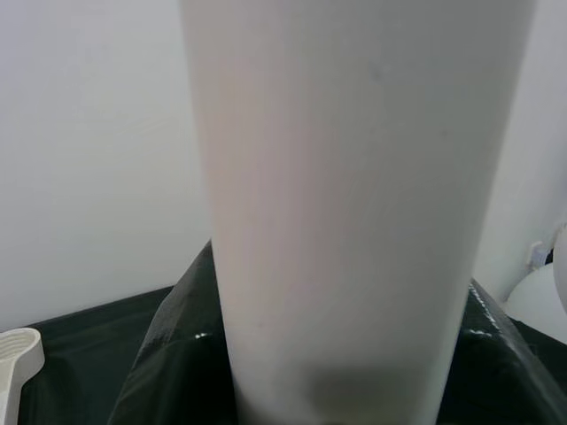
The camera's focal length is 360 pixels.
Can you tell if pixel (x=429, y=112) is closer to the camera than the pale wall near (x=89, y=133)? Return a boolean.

True

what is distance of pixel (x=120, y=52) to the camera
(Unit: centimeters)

The depth is 46.0 cm.

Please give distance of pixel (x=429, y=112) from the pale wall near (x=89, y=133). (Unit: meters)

Looks like 0.509 m.

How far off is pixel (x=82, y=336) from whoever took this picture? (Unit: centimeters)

51.3 cm or so.

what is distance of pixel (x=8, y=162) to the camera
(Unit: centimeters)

That's 42.4 cm.

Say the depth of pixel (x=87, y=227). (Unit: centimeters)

Depth: 49.4 cm.

